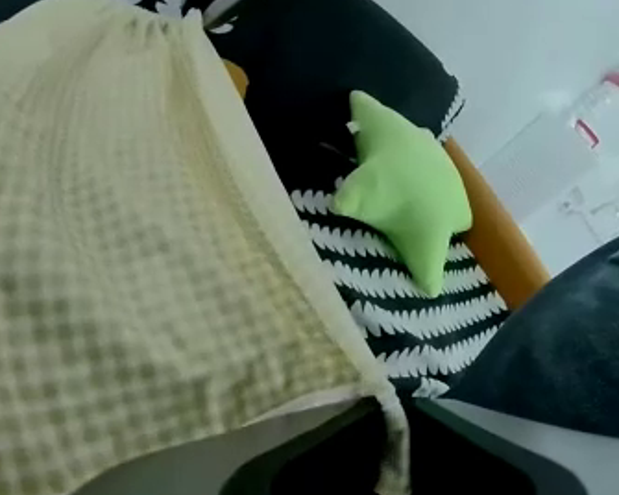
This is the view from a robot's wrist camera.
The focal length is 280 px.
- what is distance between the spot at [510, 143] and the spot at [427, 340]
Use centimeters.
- ~81.0 cm
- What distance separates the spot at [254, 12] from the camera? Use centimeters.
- ~35.5 cm
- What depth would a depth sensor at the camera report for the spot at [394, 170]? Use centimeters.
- ~38.5 cm
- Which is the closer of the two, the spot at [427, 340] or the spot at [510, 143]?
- the spot at [427, 340]
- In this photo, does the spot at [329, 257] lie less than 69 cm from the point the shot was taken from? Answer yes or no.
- yes
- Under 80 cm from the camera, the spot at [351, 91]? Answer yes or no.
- yes
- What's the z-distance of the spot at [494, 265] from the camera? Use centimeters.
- ~48.5 cm
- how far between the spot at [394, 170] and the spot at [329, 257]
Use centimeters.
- ~15.8 cm
